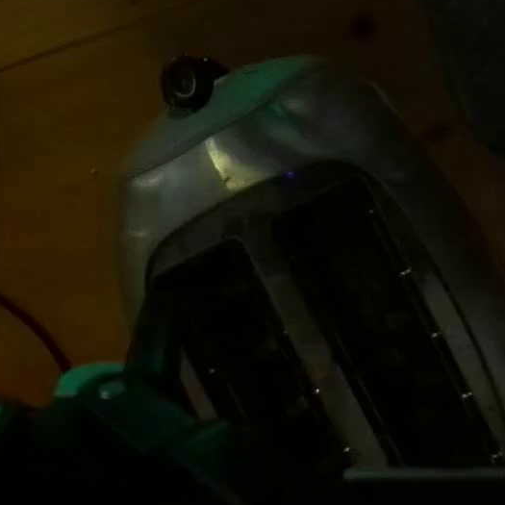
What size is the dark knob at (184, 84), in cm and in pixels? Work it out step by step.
True size ≈ 2.5 cm
Edges: (170, 106), (205, 56)
Size in pixels = sqrt((205 - 170)^2 + (106 - 56)^2) = 61 px
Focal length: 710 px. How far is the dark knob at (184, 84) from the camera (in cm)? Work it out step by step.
Depth = focal length * true size / size in pixels = 710 * 2.5 / 61 = 29.1 cm
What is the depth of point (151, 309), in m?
0.148
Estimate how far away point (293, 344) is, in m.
0.262
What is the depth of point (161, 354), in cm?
12.9
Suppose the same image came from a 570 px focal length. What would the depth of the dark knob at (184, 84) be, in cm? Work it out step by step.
Depth = focal length * true size / size in pixels = 570 * 2.5 / 61 = 23.4 cm
